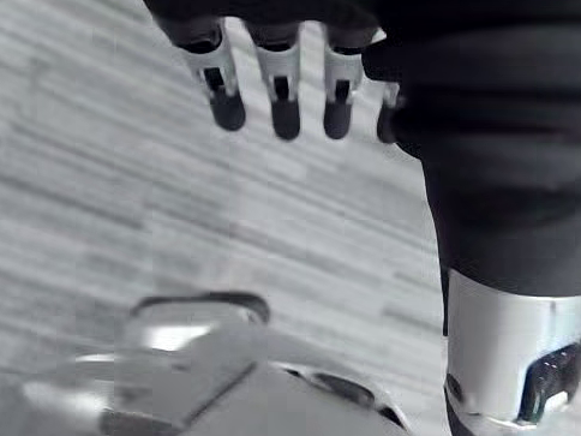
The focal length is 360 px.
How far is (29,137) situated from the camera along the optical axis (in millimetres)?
488

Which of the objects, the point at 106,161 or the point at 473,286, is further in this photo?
the point at 106,161

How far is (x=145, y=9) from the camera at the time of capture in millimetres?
539

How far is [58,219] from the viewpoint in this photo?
19.16 inches

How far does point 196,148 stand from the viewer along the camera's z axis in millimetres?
536

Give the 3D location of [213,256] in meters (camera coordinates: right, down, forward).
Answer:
(-0.110, 0.055, 0.526)

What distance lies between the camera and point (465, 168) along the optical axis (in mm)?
57

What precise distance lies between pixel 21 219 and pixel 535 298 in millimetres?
564

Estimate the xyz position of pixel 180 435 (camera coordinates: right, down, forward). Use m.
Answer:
(-0.052, 0.104, 0.177)

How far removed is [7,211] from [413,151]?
0.56m

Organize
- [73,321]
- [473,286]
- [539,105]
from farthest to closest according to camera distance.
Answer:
[73,321] → [473,286] → [539,105]

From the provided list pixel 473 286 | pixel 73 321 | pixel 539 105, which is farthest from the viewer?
pixel 73 321

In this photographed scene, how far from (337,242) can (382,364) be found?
212 millimetres

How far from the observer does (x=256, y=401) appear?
0.19m

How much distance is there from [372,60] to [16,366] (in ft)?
1.85

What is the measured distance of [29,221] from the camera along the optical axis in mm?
479

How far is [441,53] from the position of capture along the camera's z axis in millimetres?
51

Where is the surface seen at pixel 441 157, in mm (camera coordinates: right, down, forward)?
(26, -10, 59)

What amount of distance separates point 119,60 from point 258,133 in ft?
0.71

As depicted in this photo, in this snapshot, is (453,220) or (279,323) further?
(279,323)

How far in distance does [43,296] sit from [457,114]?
548 mm

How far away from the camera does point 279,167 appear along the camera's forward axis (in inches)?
22.23

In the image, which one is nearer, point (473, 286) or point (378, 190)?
point (473, 286)
